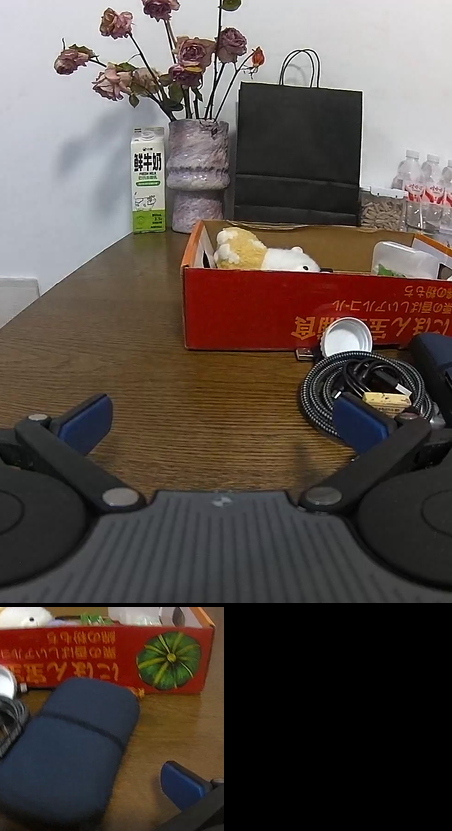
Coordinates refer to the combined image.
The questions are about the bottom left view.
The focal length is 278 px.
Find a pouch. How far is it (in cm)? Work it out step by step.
Location: (68, 749)
Edge pixels: (20, 736), (118, 770)
Apparent size = √((118 - 20)² + (770 - 736)²) = 104 px
Actual size ≈ 6.7 cm
Distance = focal length · actual size / apparent size = 278 · 6.7 / 104 = 17.9 cm
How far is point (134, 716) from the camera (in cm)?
21.3
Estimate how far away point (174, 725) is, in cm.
22.5
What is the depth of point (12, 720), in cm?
22.3
